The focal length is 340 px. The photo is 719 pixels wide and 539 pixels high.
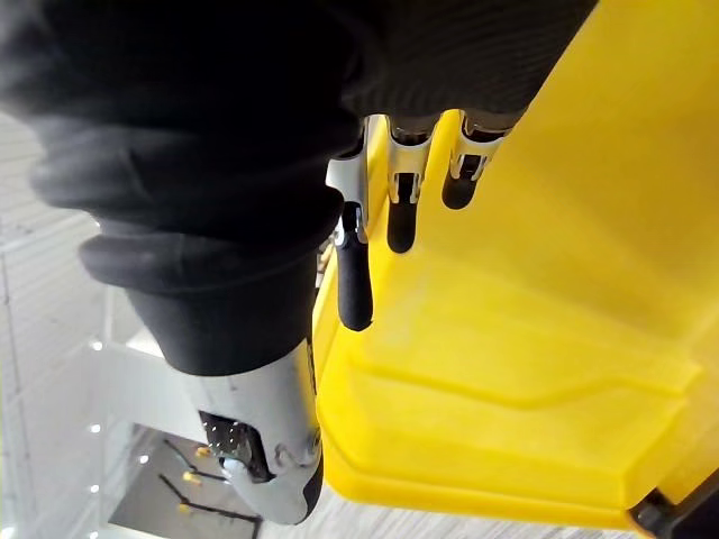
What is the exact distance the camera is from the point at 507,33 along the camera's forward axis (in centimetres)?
5.5

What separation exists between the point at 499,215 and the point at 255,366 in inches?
6.61

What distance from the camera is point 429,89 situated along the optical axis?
0.067 m

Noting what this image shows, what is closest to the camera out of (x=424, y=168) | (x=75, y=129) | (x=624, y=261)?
(x=75, y=129)

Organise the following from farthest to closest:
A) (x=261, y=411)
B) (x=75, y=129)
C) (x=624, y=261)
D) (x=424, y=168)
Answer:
(x=624, y=261) → (x=424, y=168) → (x=261, y=411) → (x=75, y=129)

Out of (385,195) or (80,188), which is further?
(385,195)

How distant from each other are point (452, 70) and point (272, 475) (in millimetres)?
90

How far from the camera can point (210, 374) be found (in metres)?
0.061

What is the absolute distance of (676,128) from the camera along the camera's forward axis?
0.170 meters

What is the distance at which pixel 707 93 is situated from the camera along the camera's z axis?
0.160 m

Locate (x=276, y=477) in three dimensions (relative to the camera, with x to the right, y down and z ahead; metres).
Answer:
(-0.016, 0.044, 0.076)

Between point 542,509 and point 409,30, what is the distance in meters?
0.337

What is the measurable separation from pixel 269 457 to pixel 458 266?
6.17 inches

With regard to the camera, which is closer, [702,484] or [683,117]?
[683,117]

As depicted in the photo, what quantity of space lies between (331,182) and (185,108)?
8.1 cm

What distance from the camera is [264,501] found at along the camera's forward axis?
0.261 feet

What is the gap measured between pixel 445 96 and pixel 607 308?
0.714 ft

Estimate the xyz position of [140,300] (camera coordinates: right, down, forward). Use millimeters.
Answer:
(-33, 3, 54)

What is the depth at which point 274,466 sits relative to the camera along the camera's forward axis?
0.244 ft

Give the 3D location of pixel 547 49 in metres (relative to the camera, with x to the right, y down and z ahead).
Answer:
(0.035, -0.042, 0.061)

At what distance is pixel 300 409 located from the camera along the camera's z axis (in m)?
0.072

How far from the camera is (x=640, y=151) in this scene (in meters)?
0.176
